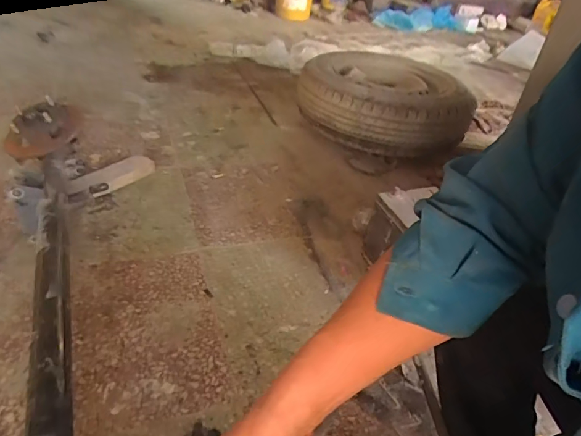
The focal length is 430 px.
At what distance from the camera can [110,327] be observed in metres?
0.820

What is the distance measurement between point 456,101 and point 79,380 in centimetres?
124.4

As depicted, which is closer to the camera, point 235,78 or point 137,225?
point 137,225

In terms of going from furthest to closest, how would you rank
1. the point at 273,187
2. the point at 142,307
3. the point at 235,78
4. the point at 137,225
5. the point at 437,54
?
the point at 437,54, the point at 235,78, the point at 273,187, the point at 137,225, the point at 142,307

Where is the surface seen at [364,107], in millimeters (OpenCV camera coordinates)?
(213, -320, 1242)

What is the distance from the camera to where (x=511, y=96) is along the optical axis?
226.3 cm

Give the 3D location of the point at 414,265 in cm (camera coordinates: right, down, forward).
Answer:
(10.3, 3.9, 35.7)

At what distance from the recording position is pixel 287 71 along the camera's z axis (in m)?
2.153

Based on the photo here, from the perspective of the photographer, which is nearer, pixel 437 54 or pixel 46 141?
pixel 46 141

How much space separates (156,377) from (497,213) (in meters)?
0.638

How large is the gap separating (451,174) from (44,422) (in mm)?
572

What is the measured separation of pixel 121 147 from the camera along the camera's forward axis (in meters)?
1.455

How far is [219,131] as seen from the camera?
155.2 cm

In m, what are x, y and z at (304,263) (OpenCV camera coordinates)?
(0.034, 0.108, 1.024)

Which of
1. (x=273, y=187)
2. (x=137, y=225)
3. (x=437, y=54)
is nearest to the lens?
(x=137, y=225)

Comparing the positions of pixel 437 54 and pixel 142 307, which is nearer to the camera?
pixel 142 307

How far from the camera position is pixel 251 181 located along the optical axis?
1.296 m

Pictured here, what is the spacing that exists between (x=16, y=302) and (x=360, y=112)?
98.4 centimetres

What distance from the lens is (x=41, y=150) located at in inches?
45.23

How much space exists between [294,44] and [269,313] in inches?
67.40

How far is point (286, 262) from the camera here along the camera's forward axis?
1.015 m

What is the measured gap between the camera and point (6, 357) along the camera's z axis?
75.9 cm

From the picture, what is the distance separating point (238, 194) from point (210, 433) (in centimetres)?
71.1
